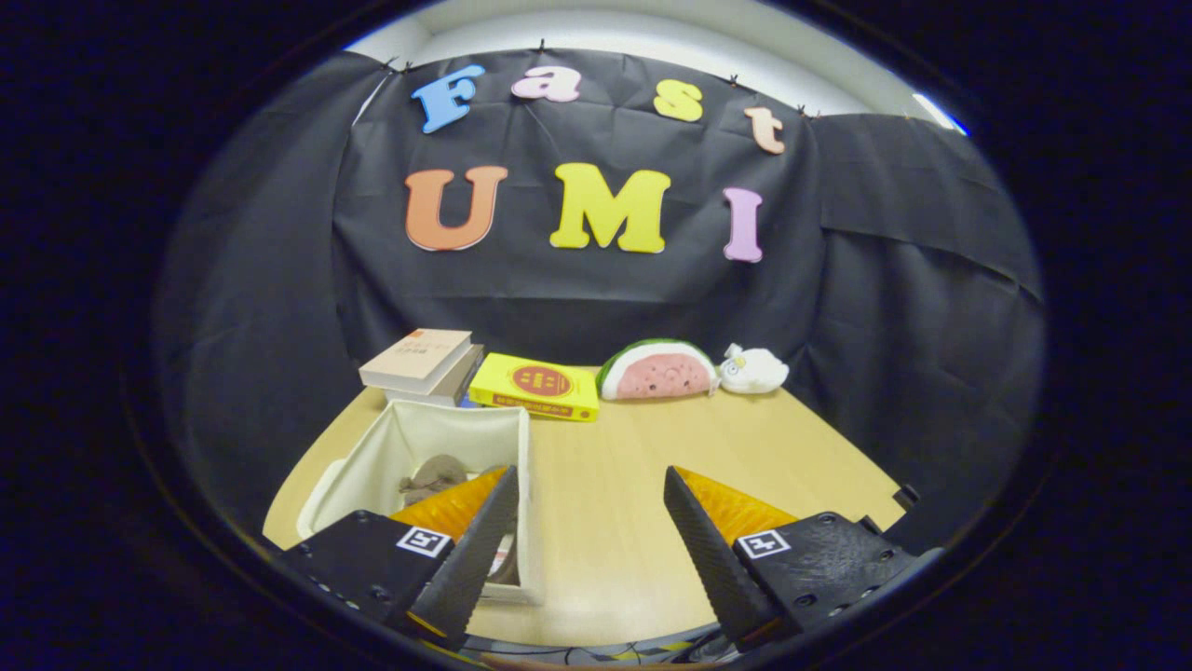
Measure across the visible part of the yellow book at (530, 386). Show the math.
Real span: about 26.1 cm
Edges: (474, 376), (598, 398)
Apparent span = sqrt((598 - 474)^2 + (398 - 376)^2) = 126 px
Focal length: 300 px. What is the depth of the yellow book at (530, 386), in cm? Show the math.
Distance = focal length * real span / apparent span = 300 * 26.1 / 126 = 62.1 cm
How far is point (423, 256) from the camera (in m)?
0.773
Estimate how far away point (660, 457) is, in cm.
49.2
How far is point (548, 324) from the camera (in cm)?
90.7
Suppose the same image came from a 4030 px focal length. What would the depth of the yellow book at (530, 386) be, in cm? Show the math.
Distance = focal length * real span / apparent span = 4030 * 26.1 / 126 = 834.8 cm
